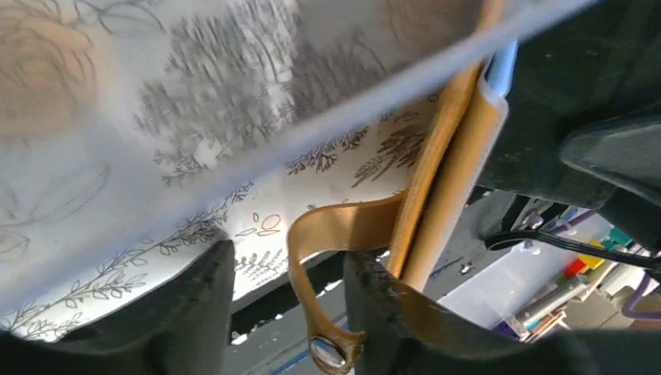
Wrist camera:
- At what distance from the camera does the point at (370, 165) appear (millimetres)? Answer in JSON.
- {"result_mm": 169}
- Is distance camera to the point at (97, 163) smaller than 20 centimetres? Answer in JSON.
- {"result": true}
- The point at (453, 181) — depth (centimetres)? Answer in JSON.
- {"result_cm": 13.1}
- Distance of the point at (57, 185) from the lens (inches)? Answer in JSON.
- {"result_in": 3.7}
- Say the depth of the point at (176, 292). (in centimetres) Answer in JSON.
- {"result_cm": 9.4}
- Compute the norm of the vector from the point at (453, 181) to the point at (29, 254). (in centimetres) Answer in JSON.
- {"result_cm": 11.2}
